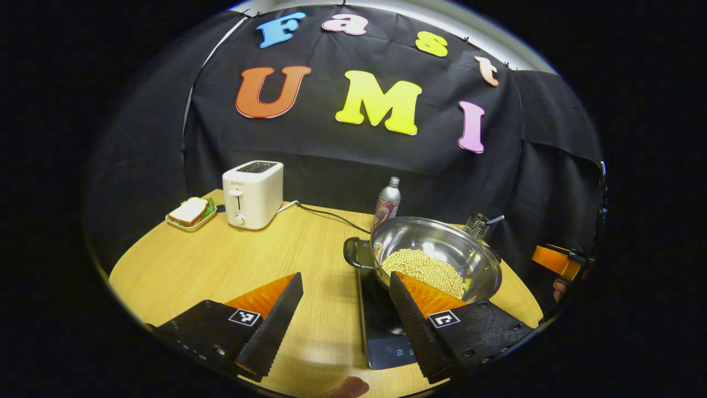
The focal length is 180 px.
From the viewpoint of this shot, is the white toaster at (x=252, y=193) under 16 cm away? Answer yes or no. No
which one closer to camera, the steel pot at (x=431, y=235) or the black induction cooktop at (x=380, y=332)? black induction cooktop
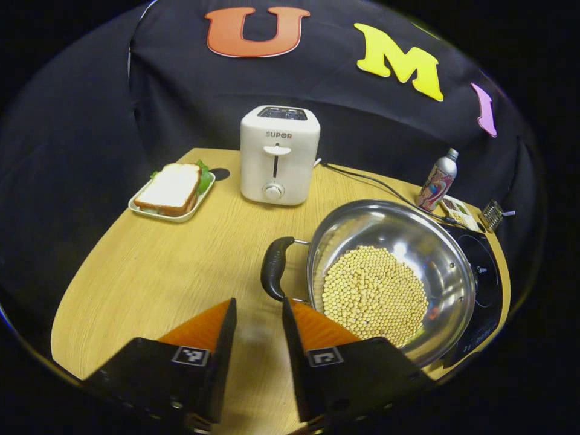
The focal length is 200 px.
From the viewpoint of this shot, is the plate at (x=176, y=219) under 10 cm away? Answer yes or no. No
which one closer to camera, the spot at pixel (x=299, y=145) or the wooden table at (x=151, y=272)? wooden table at (x=151, y=272)
